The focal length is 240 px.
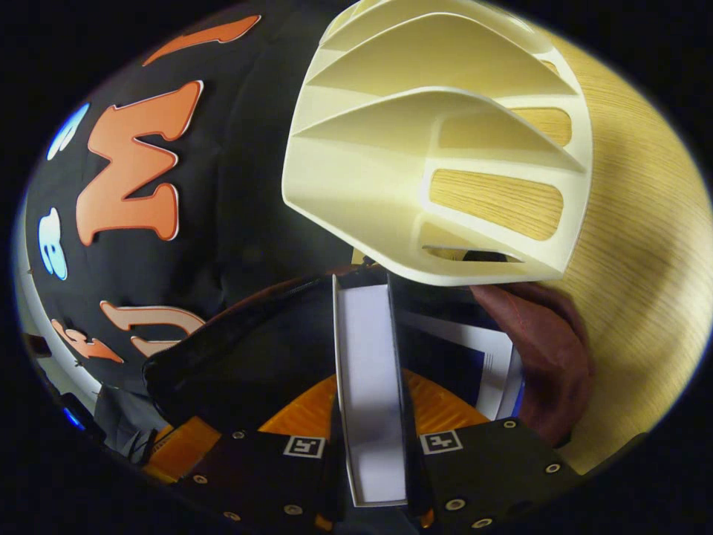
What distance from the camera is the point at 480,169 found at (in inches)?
7.52

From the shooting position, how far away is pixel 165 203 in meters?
0.32

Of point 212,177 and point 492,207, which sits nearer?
point 492,207

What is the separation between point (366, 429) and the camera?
3.85 inches

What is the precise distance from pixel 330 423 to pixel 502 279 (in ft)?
0.35

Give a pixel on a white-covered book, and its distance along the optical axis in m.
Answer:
(369, 335), 0.123 m

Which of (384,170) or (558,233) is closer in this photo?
(558,233)

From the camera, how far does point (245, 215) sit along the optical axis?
1.378 feet

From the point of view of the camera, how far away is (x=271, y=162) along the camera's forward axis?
0.39 meters

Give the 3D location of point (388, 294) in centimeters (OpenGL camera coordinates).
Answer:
(1.7, -1.7, -13.0)

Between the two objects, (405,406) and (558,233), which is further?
(558,233)

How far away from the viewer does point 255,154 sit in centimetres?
36.4

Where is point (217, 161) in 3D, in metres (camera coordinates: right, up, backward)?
(-0.248, 0.216, -0.335)

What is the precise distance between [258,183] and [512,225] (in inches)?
16.43

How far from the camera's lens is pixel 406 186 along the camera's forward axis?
0.902ft

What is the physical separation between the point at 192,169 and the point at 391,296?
1.391 feet

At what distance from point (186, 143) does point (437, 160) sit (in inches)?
16.26

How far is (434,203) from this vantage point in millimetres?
263
